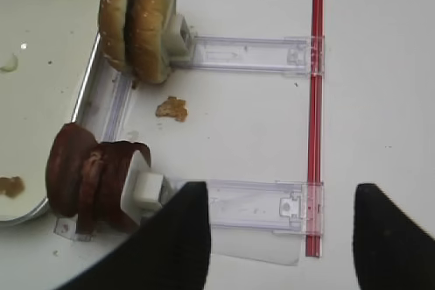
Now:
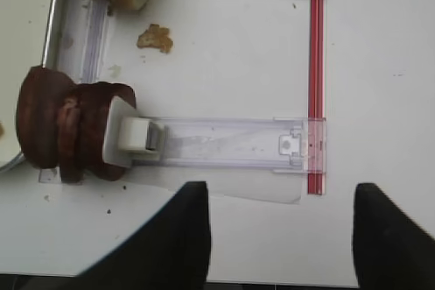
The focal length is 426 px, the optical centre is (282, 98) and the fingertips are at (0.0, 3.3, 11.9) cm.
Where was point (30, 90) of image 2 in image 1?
[61, 143]
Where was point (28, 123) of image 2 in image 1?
[57, 171]
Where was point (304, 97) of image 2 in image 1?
[303, 165]
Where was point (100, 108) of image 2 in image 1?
[121, 160]
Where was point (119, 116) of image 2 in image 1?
[137, 170]
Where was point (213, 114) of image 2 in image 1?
[220, 176]
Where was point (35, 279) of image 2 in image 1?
out of view
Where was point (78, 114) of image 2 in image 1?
[101, 166]
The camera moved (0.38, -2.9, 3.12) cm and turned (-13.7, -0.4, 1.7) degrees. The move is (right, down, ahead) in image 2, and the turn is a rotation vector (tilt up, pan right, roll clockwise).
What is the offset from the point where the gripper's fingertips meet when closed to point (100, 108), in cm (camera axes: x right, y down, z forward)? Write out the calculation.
Same point in image 1: (121, 160)
Lens distortion: small
With the camera's turn undone = (121, 160) rotated by (13.7, 0.4, -1.7) degrees = (126, 62)
Disparity in y = 62 − 108 = -46 px
Pixels from centre = 62 − 98 = -36 px
Depth = (focal length × move down − pixels from centre × move ahead) / disparity = (426 × (-2.9) − (-36) × 3.12) / (-46) = (-1235.4 − (-112.32)) / (-46) = -1123.08 / (-46) = 24.4 cm
Right of the camera = (x − centre x) × depth / focal length = (100 − 282) × 24.4 / 426 = -10.4 cm
Down from the camera = (y − centre y) × depth / focal length = (108 − 98) × 24.4 / 426 = 0.6 cm
From the fingertips = (right, down, depth) − fingertips = (-10.4, 0.6, 24.4) − (0.0, 3.3, 11.9) = (-10.4, -2.7, 12.5) cm
Would closing now pinch that exact spot? no
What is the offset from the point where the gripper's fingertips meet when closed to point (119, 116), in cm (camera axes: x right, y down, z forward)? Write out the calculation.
Same point in image 1: (137, 170)
Lens distortion: small
With the camera's turn undone = (137, 170) rotated by (13.7, 0.4, -1.7) degrees = (143, 72)
Disparity in y = 72 − 116 = -44 px
Pixels from centre = 72 − 98 = -26 px
Depth = (focal length × move down − pixels from centre × move ahead) / disparity = (426 × (-2.9) − (-26) × 3.12) / (-44) = (-1235.4 − (-81.12)) / (-44) = -1154.28 / (-44) = 26.2 cm
Right of the camera = (x − centre x) × depth / focal length = (119 − 282) × 26.2 / 426 = -10.0 cm
Down from the camera = (y − centre y) × depth / focal length = (116 − 98) × 26.2 / 426 = 1.1 cm
From the fingertips = (right, down, depth) − fingertips = (-10.0, 1.1, 26.2) − (0.0, 3.3, 11.9) = (-10.0, -2.2, 14.3) cm
Would closing now pinch that exact spot? no
